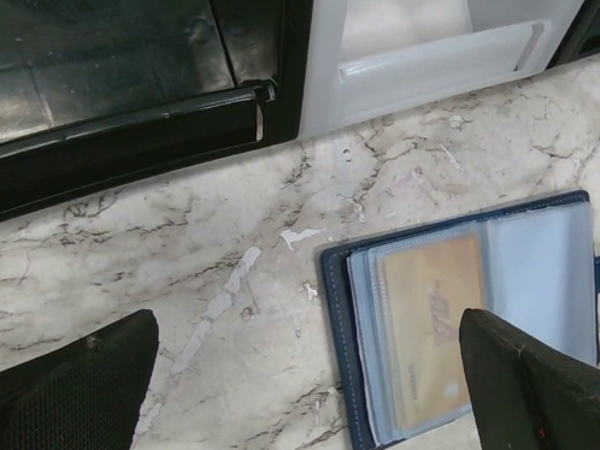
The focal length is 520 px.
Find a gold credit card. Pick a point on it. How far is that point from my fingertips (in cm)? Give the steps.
Where the fingertips would meet: at (308, 320), depth ≈ 14.9 cm
Gold credit card: at (433, 272), depth ≈ 24.8 cm
Ahead = object depth - fingertip depth = 24.8 - 14.9 = 9.9 cm
Right of the fingertips ≈ 5.4 cm
Down from the fingertips ≈ -1.1 cm
Straight-line distance = sqrt(ahead^2 + right^2 + down^2) = sqrt(9.9^2 + 5.4^2 + (-1.1)^2) = 11.3 cm
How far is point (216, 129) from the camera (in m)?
0.174
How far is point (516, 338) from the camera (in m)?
0.116
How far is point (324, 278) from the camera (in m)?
0.234
